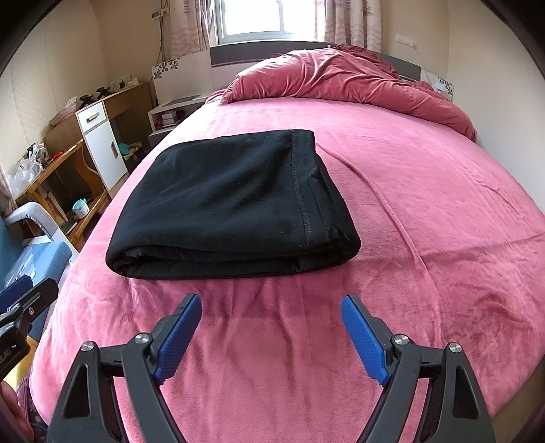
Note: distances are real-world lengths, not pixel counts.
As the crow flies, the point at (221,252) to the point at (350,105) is 96.1 cm.
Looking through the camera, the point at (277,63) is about 80.2 cm away.
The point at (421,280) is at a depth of 19.6 cm.
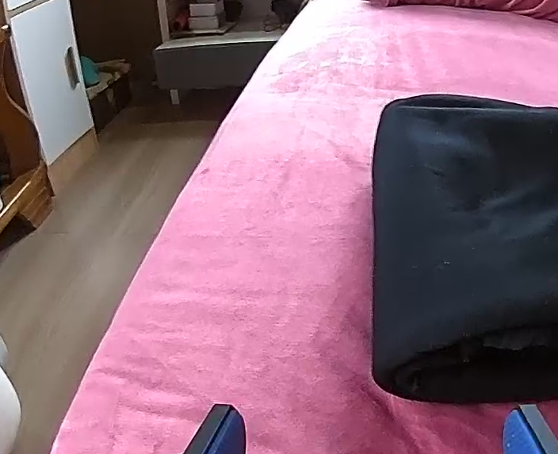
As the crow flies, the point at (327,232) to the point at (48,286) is 94.4 cm.
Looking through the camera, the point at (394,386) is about 21.1 cm away.
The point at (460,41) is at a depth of 74.0 cm.
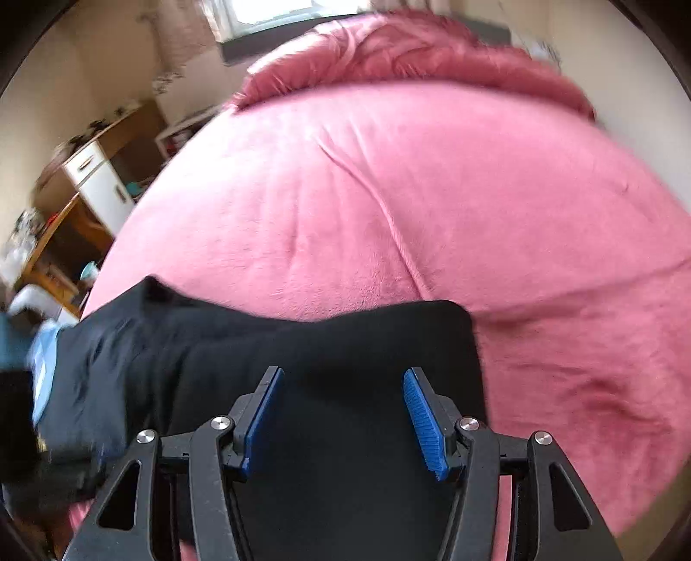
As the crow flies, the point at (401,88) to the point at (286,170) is 60.8 cm.
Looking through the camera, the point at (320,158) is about 37.2 cm away.
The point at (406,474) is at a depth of 11.6 cm.
